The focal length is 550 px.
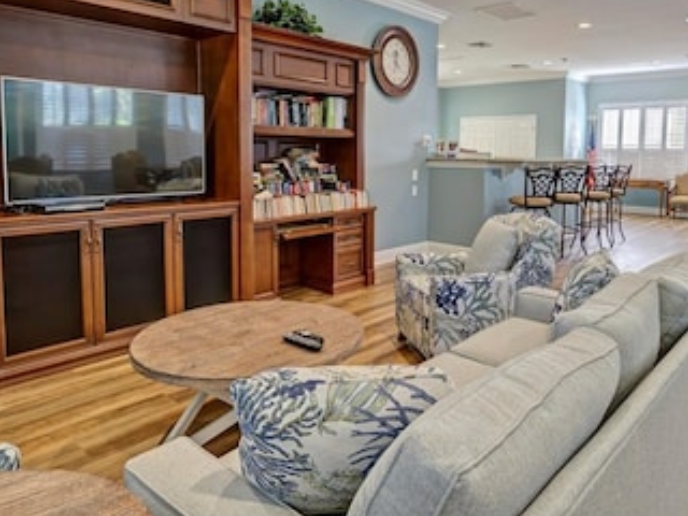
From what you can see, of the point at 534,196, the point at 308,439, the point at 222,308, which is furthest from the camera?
the point at 534,196

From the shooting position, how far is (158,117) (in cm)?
363

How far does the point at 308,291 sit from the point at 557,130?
7366 mm

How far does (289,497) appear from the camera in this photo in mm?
1211

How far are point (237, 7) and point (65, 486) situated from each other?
10.6 feet

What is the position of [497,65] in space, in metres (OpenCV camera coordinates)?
(2.78, -3.46, 9.33)

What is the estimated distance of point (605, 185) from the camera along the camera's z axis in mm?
7147

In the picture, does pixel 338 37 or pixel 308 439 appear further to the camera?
pixel 338 37

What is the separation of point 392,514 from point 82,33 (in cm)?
359

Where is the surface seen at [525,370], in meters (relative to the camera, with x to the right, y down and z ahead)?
(0.38, 0.23, 1.15)

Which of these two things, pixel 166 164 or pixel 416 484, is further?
pixel 166 164

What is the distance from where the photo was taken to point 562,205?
678 centimetres

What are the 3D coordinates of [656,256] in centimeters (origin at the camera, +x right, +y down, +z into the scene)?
(367, -3, 620)

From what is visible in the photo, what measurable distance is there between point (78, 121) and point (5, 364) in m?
1.37

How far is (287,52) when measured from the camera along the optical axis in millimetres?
4240

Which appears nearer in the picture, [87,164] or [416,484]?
[416,484]

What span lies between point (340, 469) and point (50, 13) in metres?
3.37

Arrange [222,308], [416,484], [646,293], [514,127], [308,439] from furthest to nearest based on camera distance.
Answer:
[514,127], [222,308], [646,293], [308,439], [416,484]

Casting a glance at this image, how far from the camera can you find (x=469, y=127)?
1168cm

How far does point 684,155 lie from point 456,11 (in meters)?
6.42

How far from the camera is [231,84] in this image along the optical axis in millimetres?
3779

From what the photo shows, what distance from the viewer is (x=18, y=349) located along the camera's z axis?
10.4ft

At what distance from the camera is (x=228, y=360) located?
7.14 ft
